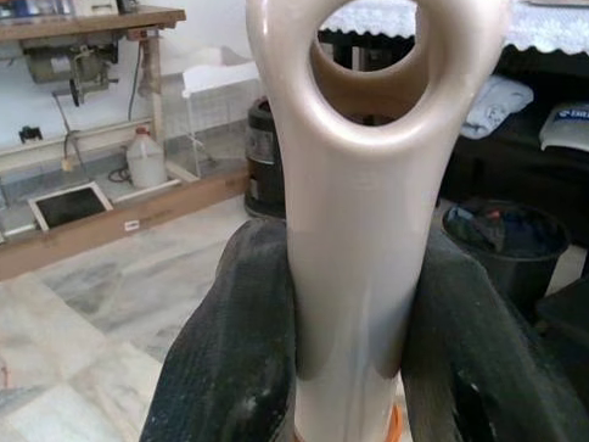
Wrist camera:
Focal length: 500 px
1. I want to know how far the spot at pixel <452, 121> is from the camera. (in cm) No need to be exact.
6cm
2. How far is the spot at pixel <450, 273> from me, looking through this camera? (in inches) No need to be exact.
3in
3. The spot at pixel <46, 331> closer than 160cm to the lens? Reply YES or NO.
YES
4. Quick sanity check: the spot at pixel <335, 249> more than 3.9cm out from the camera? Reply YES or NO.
YES
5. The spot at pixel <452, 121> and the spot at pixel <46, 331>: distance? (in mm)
1326mm
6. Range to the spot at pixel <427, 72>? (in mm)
63mm
